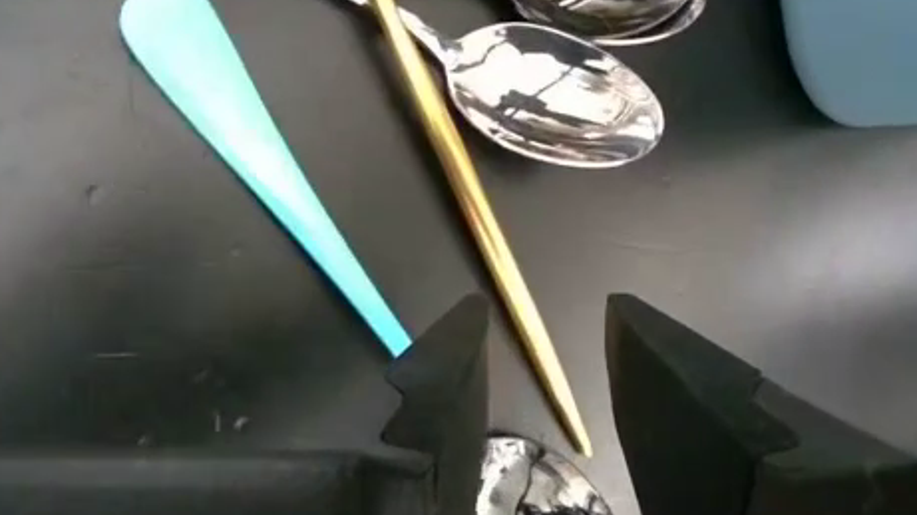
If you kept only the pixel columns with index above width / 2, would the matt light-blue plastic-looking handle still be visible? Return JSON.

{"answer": "no"}

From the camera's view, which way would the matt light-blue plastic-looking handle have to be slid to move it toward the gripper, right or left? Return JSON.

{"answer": "right"}

